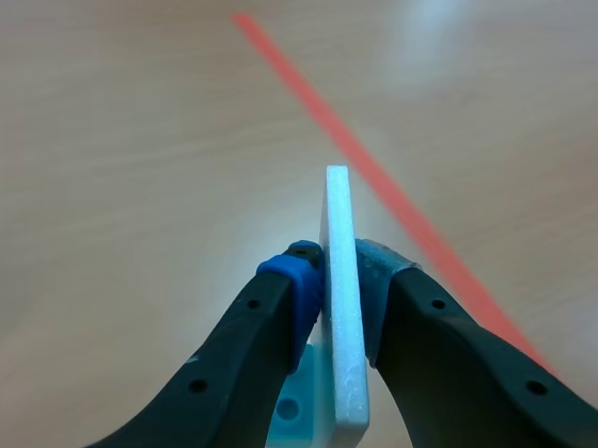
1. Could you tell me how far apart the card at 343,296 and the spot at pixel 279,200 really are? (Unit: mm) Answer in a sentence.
I'd say 197 mm.
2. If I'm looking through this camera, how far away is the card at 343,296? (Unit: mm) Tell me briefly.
93 mm from the camera.
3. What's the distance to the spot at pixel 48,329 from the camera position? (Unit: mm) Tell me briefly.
About 210 mm.
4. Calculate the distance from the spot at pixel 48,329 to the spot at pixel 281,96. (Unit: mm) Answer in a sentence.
It's about 248 mm.
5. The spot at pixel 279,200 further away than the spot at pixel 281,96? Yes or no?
No
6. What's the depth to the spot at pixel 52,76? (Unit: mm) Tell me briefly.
337 mm or so.
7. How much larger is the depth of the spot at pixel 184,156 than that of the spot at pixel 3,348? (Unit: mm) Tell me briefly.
Around 99 mm deeper.
